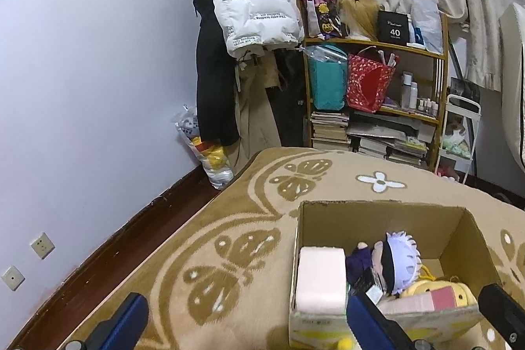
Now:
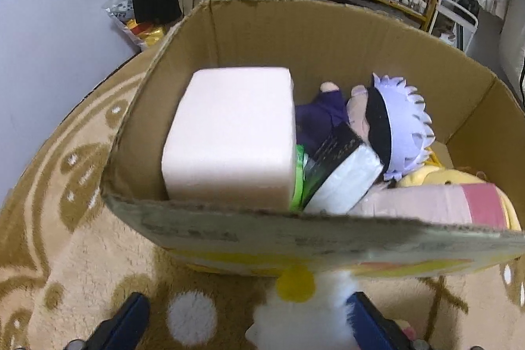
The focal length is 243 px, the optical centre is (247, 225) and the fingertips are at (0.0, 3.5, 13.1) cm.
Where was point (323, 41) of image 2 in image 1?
[359, 220]
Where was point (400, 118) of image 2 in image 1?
[399, 259]
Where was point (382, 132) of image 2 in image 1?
[389, 269]
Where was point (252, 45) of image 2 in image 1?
[323, 224]
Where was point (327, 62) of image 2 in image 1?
[362, 228]
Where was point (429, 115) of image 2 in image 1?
[419, 252]
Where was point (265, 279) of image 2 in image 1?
out of view
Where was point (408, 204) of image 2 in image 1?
[400, 306]
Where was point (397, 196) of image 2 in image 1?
[395, 303]
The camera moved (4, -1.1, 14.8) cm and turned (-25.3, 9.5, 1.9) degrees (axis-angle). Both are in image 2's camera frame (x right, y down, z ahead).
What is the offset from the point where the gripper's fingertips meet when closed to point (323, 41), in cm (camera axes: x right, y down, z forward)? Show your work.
Match in image 1: (359, 220)
Lens distortion: too large to triangulate
Depth by eye ≈ 12.1 cm
Right of the camera ≈ 5.0 cm
Down from the camera ≈ -12.3 cm
Offset = (right, down, depth) - fingertips = (5.0, -12.3, 12.1) - (0.0, 3.5, 13.1) = (5.0, -15.8, -1.0) cm
Would the fingertips close on that exact spot? no
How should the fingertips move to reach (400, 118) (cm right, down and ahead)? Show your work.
Match in image 1: (399, 259)
Lens distortion: too large to triangulate
Depth by eye ≈ 13.0 cm
Right of the camera ≈ 10.5 cm
Down from the camera ≈ -7.4 cm
Offset = (right, down, depth) - fingertips = (10.5, -7.4, 13.0) - (0.0, 3.5, 13.1) = (10.5, -10.9, -0.1) cm
Would the fingertips close on that exact spot? no
